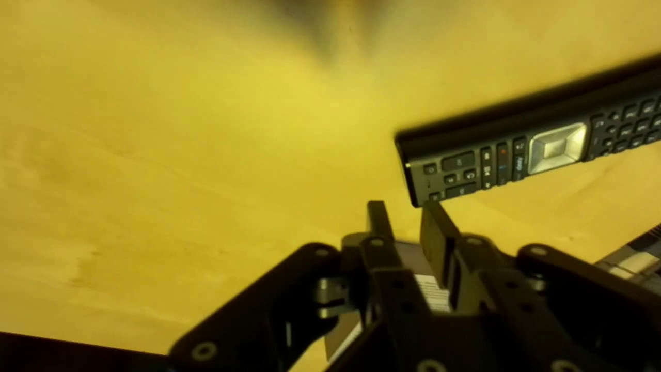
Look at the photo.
How far does the camera sit from the spot at (216,214) in m? -> 0.289
Please report the distance between the lens and the black remote near (468,155). Answer in m. -> 0.236
please estimate depth for the spot at (161,238)
Answer in m. -> 0.303
Find the depth of the spot at (148,157). Answer in m. -> 0.248
Tell me the distance from the viewpoint to the spot at (388,266). Answer in m. -> 0.110
